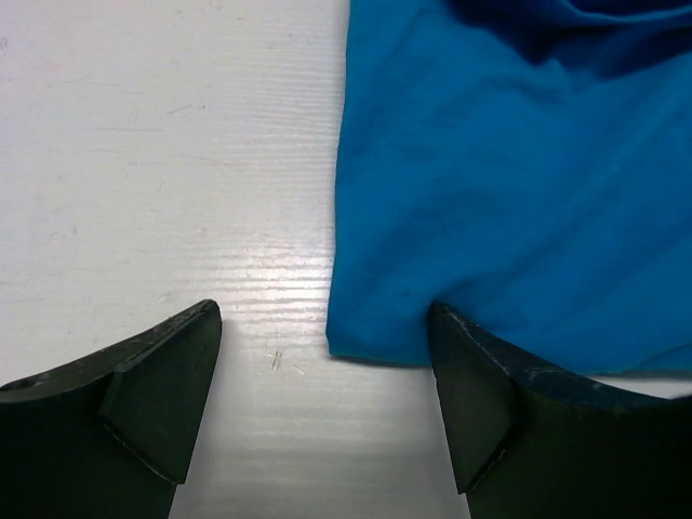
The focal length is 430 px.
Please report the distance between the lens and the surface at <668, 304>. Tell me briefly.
About 0.143 m.
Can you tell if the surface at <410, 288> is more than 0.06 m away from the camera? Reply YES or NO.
YES.
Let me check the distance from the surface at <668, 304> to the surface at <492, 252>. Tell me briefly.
Roughly 0.061 m in a straight line.
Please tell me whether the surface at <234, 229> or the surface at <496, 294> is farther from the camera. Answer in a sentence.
It would be the surface at <234, 229>.
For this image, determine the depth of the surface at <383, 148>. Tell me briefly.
Roughly 0.165 m from the viewpoint.
